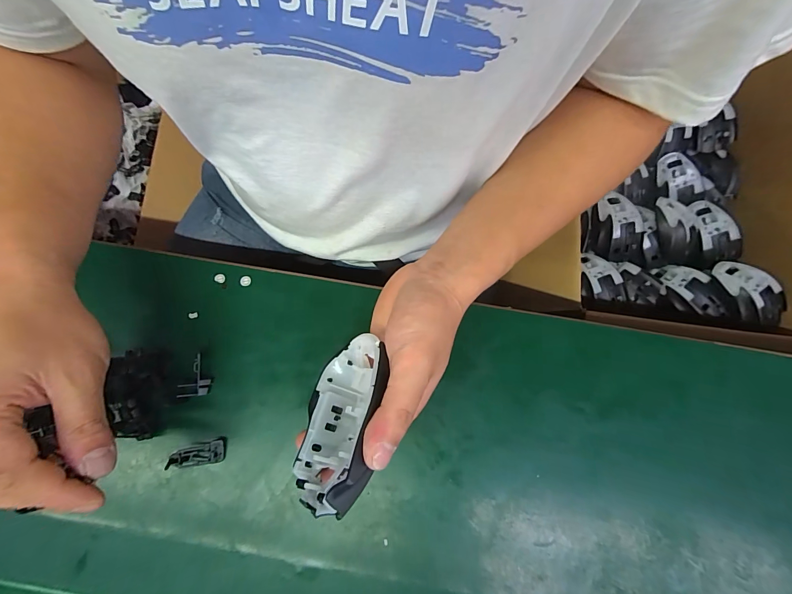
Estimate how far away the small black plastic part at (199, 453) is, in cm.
30.8
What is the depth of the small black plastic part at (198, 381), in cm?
32.9
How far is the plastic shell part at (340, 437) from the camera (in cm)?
24.2
